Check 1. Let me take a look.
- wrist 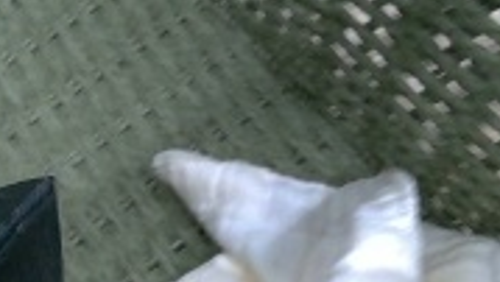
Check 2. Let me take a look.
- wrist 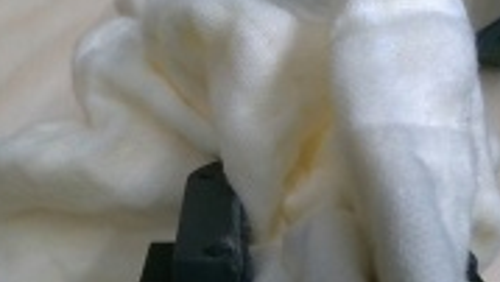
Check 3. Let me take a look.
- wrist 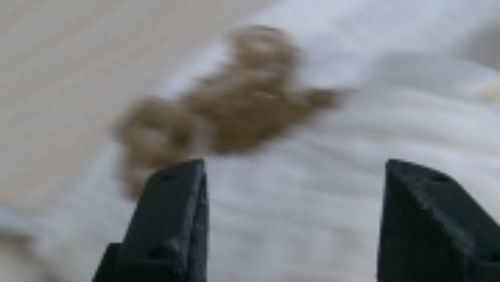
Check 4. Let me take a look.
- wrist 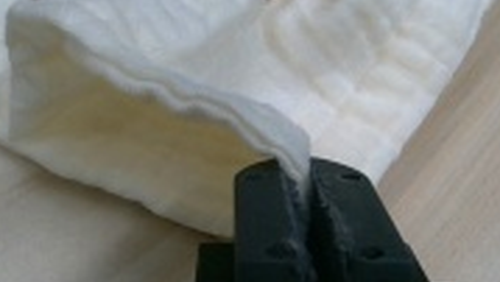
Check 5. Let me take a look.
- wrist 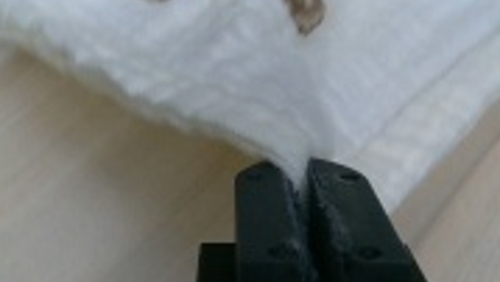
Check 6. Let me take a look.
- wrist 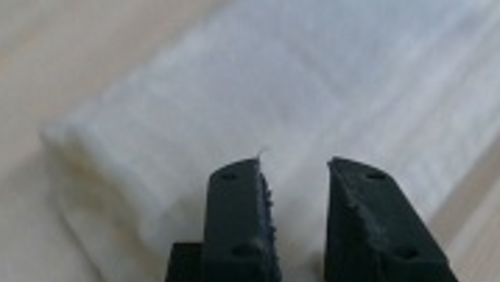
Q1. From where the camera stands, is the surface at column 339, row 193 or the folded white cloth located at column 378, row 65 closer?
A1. Looking at the surface at column 339, row 193 and the folded white cloth located at column 378, row 65, what sits nearer the lens is the surface at column 339, row 193.

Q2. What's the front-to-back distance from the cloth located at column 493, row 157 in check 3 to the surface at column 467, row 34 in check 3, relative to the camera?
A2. The surface at column 467, row 34 in check 3 is farther from the camera than the cloth located at column 493, row 157 in check 3 by 2.7 inches.

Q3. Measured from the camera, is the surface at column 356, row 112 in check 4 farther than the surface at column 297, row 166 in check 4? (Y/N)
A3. Y

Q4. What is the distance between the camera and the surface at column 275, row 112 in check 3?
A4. Seen from the camera, the surface at column 275, row 112 in check 3 lies at a depth of 7.6 inches.

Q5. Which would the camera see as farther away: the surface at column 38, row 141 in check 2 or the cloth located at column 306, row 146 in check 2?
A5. Between the surface at column 38, row 141 in check 2 and the cloth located at column 306, row 146 in check 2, the object deeper in the scene is the surface at column 38, row 141 in check 2.

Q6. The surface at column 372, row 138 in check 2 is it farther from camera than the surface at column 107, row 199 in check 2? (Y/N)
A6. N

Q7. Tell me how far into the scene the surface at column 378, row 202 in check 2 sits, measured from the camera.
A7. From where the picture was taken, the surface at column 378, row 202 in check 2 is about 2.9 inches away.

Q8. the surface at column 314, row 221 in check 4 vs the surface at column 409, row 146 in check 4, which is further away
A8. Between the surface at column 409, row 146 in check 4 and the surface at column 314, row 221 in check 4, the one that lies farther from the camera is the surface at column 409, row 146 in check 4.

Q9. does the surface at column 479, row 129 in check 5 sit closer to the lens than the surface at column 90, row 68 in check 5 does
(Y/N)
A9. N

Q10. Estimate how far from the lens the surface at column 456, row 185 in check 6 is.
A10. The distance between the camera and the surface at column 456, row 185 in check 6 comes out to 5.7 inches.

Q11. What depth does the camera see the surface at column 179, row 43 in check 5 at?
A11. Along the camera's viewing axis, the surface at column 179, row 43 in check 5 is 6.4 inches out.

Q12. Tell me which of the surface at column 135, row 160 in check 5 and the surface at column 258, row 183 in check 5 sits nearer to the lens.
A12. Out of the surface at column 135, row 160 in check 5 and the surface at column 258, row 183 in check 5, closest to the camera is the surface at column 258, row 183 in check 5.

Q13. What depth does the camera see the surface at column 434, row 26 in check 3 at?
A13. Looking through the camera, the surface at column 434, row 26 in check 3 is about 8.8 inches away.

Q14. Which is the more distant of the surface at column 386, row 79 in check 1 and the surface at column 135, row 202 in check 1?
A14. Checking the surface at column 386, row 79 in check 1 against the surface at column 135, row 202 in check 1, the farther from the camera turns out to be the surface at column 135, row 202 in check 1.

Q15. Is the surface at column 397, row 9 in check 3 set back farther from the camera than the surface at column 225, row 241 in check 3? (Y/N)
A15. Y

